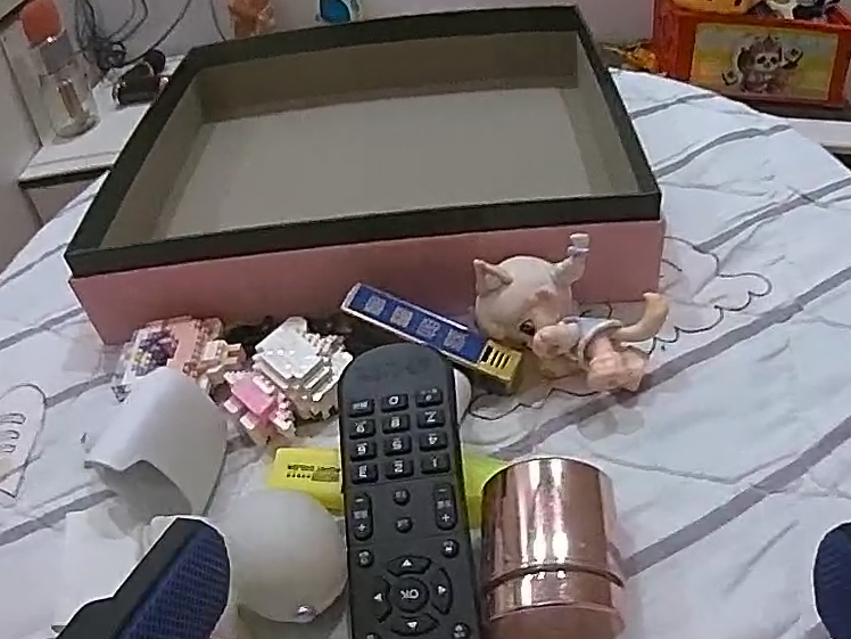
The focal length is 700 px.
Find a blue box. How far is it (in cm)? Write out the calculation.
Position in the image: (423, 330)
Edges: (347, 292), (516, 374)
Size in pixels = √((516 - 347)² + (374 - 292)²) = 188 px
Real size ≈ 8.0 cm
Distance = focal length · real size / size in pixels = 700 · 8.0 / 188 = 29.8 cm
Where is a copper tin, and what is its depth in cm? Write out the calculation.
Position in the image: (554, 553)
Edges: (484, 557), (614, 554)
Size in pixels = √((614 - 484)² + (557 - 554)²) = 130 px
Real size ≈ 4.1 cm
Distance = focal length · real size / size in pixels = 700 · 4.1 / 130 = 22.1 cm
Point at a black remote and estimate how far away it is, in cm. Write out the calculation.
Position in the image: (412, 553)
Edges: (348, 562), (475, 546)
Size in pixels = √((475 - 348)² + (562 - 546)²) = 128 px
Real size ≈ 4.2 cm
Distance = focal length · real size / size in pixels = 700 · 4.2 / 128 = 23.0 cm
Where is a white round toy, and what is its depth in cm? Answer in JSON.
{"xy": [287, 558], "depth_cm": 20.7}
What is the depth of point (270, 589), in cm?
20.3
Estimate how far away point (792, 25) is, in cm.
98.8
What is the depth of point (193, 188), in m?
0.402
